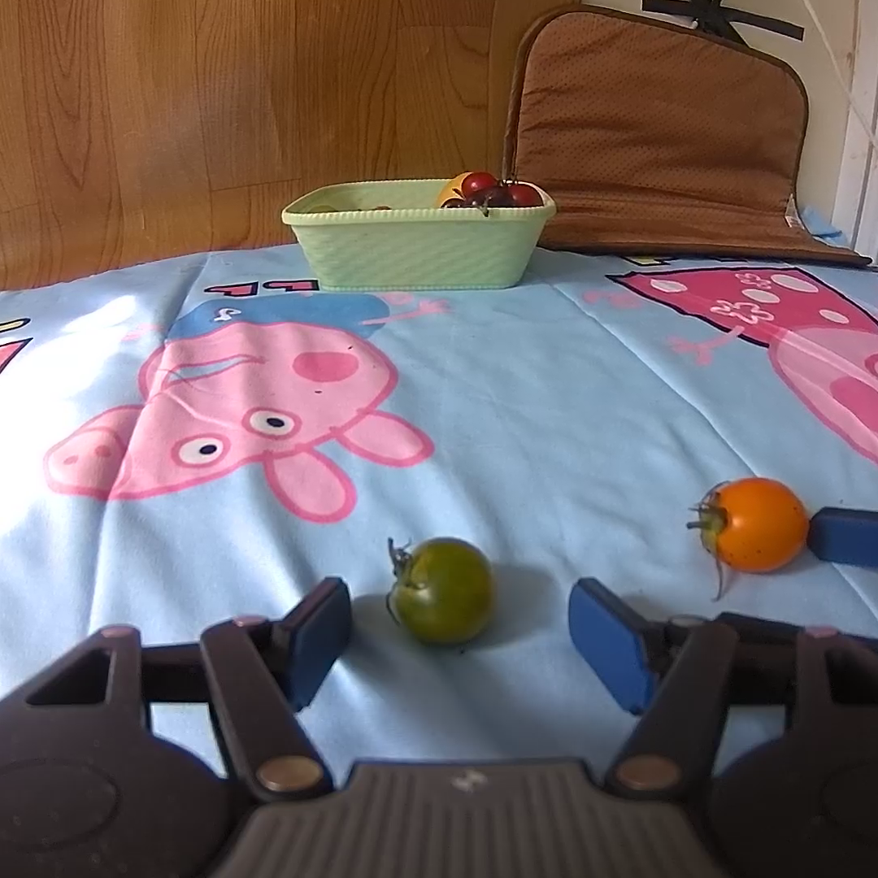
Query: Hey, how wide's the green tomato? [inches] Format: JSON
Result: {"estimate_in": 1.0}
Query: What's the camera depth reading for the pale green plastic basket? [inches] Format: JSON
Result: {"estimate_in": 13.7}
